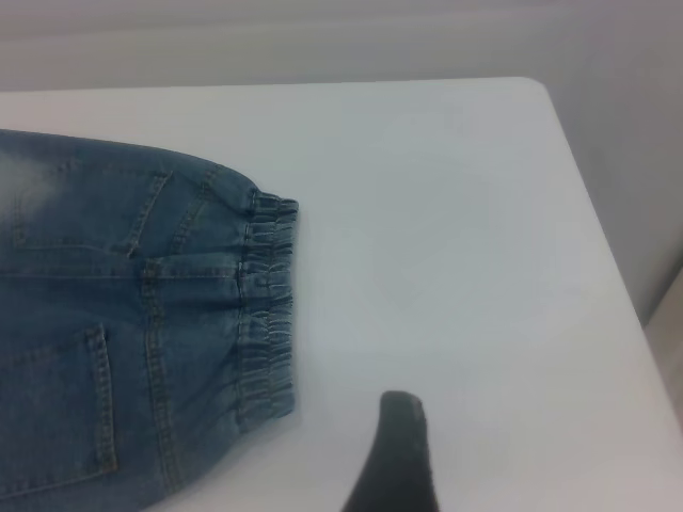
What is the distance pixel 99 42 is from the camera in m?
0.78

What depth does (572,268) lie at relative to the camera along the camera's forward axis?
22.13 inches

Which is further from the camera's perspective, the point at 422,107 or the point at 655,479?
the point at 422,107

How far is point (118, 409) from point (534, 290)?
1.117 ft

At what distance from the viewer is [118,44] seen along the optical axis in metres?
0.79

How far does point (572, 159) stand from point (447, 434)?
13.03 inches

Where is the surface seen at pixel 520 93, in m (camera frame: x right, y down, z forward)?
(0.205, -0.188, 0.725)

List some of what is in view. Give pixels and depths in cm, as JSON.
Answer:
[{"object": "waistband", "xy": [268, 309], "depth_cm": 52.5}]

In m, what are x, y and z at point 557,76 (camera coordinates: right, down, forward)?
(0.282, -0.237, 0.831)

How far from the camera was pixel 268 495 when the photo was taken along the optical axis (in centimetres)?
44.5

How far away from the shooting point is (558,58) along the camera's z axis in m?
0.81

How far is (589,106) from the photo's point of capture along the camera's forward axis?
0.86 m

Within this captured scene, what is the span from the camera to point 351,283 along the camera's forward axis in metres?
0.56

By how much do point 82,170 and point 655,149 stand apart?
723 millimetres

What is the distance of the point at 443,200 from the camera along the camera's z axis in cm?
61.8

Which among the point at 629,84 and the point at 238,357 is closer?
the point at 238,357

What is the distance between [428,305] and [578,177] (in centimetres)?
22.0

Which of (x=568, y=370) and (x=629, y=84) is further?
(x=629, y=84)
